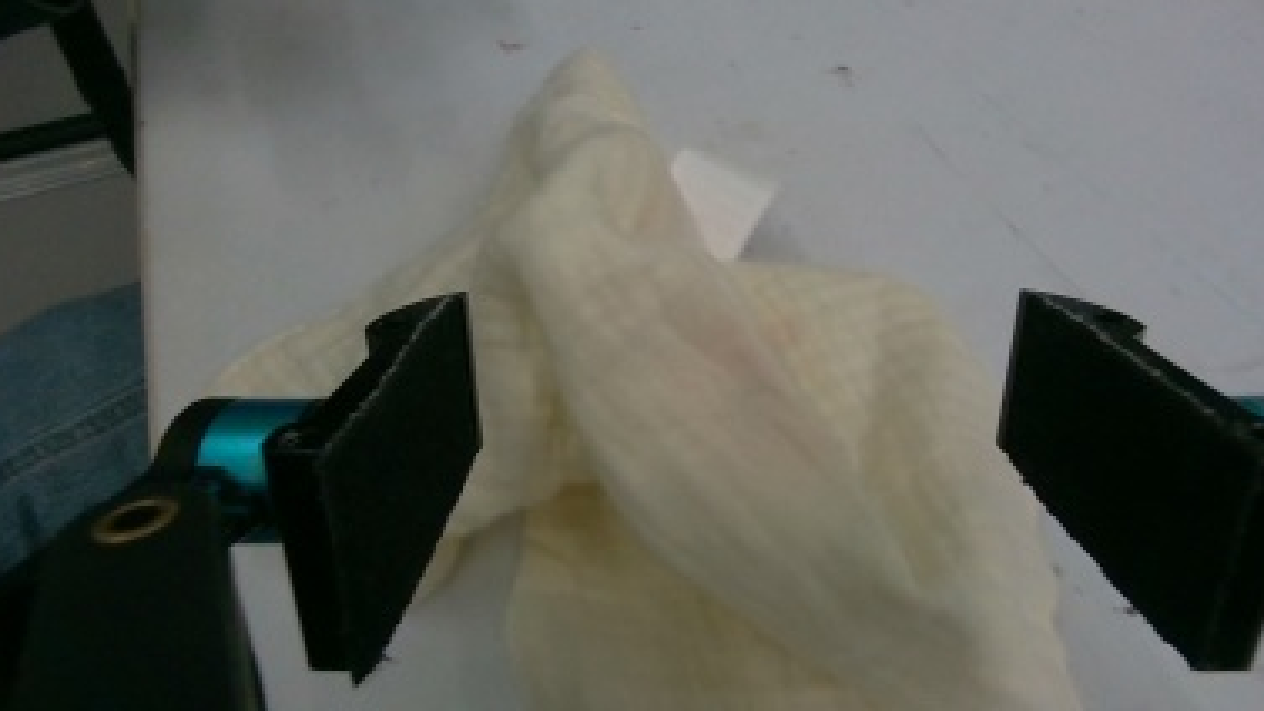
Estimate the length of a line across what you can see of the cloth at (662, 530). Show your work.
Real span ≈ 12.8 cm
Opposite edges: (518, 672), (909, 289)
Span in pixels = √((909 − 518)² + (672 − 289)²) = 547 px
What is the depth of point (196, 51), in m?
0.311
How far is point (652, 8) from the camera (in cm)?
31.6
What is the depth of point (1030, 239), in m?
0.233
